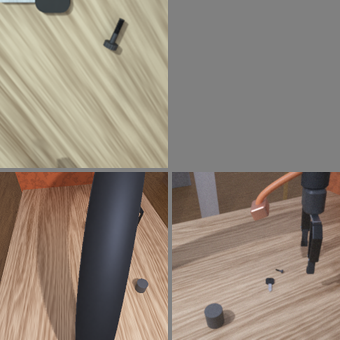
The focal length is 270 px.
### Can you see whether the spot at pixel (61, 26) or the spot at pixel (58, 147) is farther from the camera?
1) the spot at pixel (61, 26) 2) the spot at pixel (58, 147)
2

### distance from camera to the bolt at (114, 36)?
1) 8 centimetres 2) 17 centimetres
2

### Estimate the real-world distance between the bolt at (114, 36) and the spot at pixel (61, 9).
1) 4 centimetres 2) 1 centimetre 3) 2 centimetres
1

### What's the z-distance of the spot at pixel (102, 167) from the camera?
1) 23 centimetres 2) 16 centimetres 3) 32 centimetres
1

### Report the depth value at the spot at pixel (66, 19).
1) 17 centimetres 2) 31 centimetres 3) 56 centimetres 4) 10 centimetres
1

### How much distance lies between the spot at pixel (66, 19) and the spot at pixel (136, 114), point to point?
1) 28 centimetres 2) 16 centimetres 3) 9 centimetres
3

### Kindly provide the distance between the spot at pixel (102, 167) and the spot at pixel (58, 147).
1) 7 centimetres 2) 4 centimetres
2

